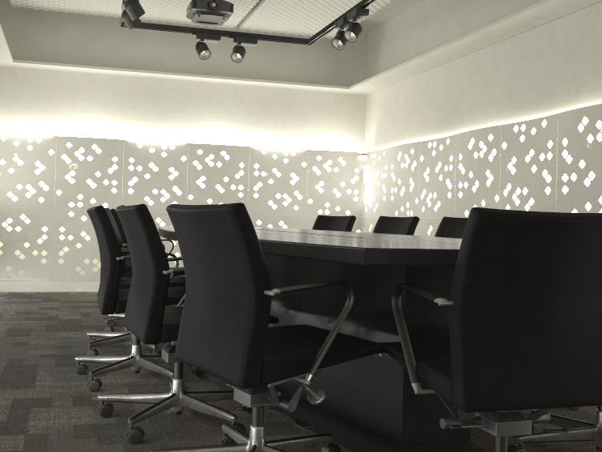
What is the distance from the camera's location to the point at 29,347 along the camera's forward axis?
3790 millimetres

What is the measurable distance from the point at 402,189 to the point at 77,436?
4692 mm

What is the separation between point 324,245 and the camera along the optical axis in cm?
186

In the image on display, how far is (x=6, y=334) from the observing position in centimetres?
417

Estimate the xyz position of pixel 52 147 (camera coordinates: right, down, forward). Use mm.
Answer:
(-2226, -698, 6321)

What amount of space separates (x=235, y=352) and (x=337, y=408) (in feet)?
2.29

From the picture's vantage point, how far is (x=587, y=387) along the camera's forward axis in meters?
1.68

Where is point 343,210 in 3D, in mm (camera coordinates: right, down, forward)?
(424, -159, 7220)

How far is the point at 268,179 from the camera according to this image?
22.8ft

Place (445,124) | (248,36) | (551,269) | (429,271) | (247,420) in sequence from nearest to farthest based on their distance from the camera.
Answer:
(551,269)
(429,271)
(247,420)
(248,36)
(445,124)

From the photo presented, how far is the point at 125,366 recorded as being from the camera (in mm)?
3076

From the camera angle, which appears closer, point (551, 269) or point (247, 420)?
point (551, 269)

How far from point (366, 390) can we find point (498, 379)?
669 millimetres

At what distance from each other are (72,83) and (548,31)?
4128 millimetres

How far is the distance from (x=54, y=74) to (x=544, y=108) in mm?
4256

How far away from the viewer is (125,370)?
3.31 m

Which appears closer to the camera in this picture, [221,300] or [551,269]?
[551,269]

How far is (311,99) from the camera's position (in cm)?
723

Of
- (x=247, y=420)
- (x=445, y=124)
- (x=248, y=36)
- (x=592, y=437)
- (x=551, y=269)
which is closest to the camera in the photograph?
(x=551, y=269)

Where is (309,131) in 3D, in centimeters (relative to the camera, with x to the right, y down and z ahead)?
(8, -95, 723)

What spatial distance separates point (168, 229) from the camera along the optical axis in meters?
3.33

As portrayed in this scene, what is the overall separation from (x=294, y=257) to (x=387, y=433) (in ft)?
2.41

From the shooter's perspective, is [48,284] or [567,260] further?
[48,284]
